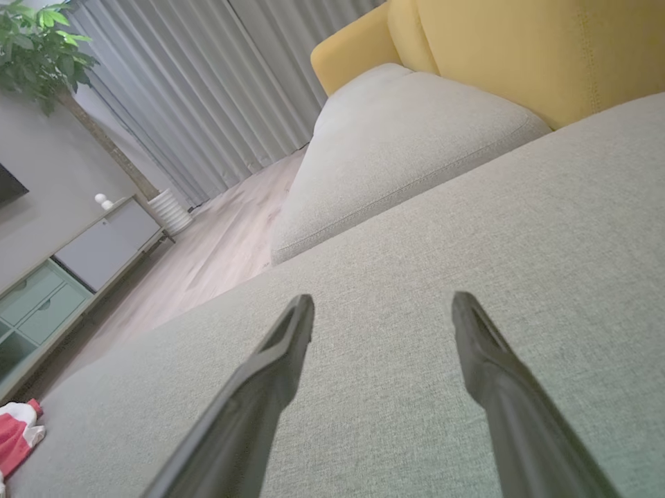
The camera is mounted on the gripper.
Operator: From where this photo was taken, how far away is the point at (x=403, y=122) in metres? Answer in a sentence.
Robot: The picture puts the point at (x=403, y=122) at a depth of 0.75 m.
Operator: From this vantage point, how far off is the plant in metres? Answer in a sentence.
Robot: Relative to the camera, the plant sits at a depth of 2.95 m.
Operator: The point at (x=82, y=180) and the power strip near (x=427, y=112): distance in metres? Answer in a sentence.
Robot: There isn't a power strip in this view.
